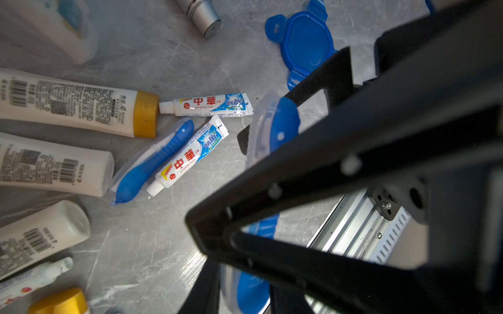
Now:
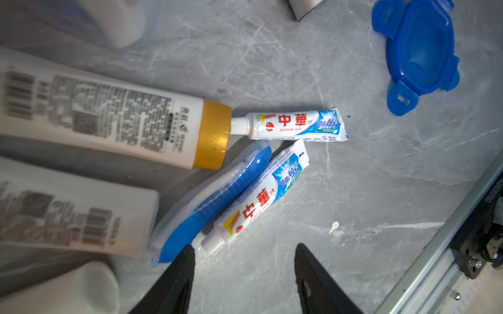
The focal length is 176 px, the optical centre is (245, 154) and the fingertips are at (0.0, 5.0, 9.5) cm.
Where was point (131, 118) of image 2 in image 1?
[88, 103]
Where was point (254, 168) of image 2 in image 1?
[181, 136]
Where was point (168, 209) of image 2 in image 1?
[121, 166]
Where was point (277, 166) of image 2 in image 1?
[201, 134]
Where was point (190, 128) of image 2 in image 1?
[127, 107]
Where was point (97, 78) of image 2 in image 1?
[65, 81]
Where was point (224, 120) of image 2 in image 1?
[152, 102]
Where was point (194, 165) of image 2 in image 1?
[134, 133]
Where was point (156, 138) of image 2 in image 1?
[105, 115]
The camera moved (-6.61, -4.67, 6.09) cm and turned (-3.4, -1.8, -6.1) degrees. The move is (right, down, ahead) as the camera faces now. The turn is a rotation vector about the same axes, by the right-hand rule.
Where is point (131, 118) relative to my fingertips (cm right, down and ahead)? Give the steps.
In image 1: (88, 103)
Lens distortion: small
Without the rotation = (88, 103) rotated by (3.4, 1.8, 6.1) degrees = (101, 77)
Shift in y = 77 - 118 = -41 px
Pixels from centre = 77 - 154 = -77 px
Depth = (focal length * move down - pixels from centre * move ahead) / shift = (176 * (-4.67) - (-77) * 6.09) / (-41) = (-821.92 - (-468.93)) / (-41) = -352.99 / (-41) = 8.6 cm
Right of the camera = (x - centre x) * depth / focal length = (131 - 245) * 8.6 / 176 = -5.6 cm
Down from the camera = (y - centre y) * depth / focal length = (118 - 154) * 8.6 / 176 = -1.8 cm
Offset = (right, down, depth) - fingertips = (-5.6, -1.8, 8.6) - (0.0, 5.0, 9.5) = (-5.6, -6.8, -0.9) cm
Between the fingers? no
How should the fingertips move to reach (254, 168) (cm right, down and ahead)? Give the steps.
In image 1: (181, 136)
Lens distortion: small
Without the rotation = (181, 136) rotated by (3.4, 1.8, 6.1) degrees = (189, 119)
Shift in x = 189 - 254 = -65 px
Pixels from centre = 189 - 245 = -56 px
Depth = (focal length * move right - pixels from centre * move ahead) / shift = (176 * (-6.61) - (-56) * 6.09) / (-65) = (-1163.36 - (-341.04)) / (-65) = -822.32 / (-65) = 12.7 cm
Right of the camera = (x - centre x) * depth / focal length = (254 - 245) * 12.7 / 176 = 0.6 cm
Down from the camera = (y - centre y) * depth / focal length = (168 - 154) * 12.7 / 176 = 1.0 cm
Offset = (right, down, depth) - fingertips = (0.6, 1.0, 12.7) - (0.0, 5.0, 9.5) = (0.6, -4.0, 3.2) cm
Between the fingers? no
